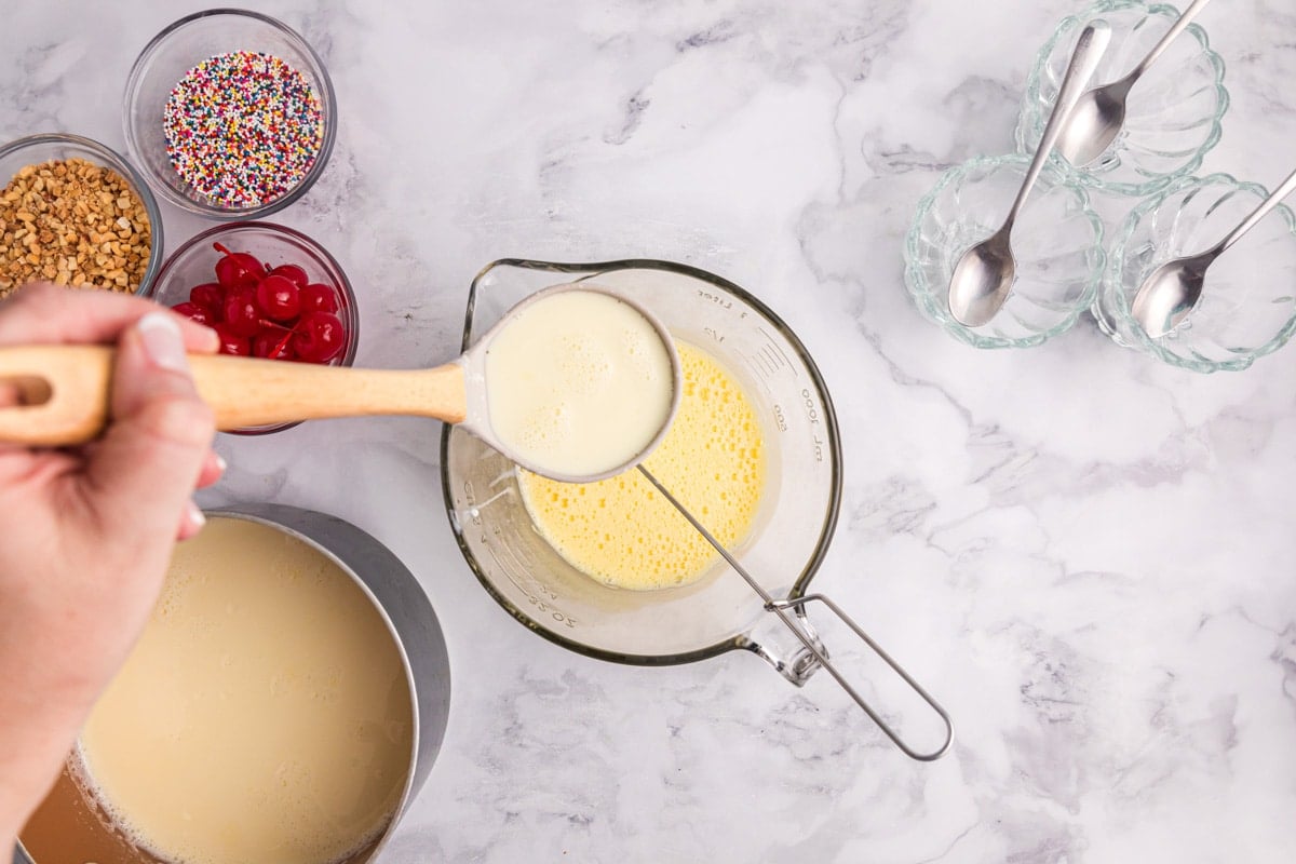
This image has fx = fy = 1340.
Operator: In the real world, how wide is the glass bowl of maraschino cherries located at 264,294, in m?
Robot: Looks like 0.086 meters.
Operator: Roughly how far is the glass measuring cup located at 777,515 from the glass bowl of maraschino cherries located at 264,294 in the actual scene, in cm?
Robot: 22.8 centimeters or so.
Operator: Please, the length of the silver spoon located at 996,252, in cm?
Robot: close to 14.1 centimeters
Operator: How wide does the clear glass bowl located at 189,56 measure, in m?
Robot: That'd be about 0.089 meters.
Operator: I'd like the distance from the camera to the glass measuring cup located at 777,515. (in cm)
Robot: Around 55.8 centimeters.
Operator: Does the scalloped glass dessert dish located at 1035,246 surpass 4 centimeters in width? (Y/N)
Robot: Y
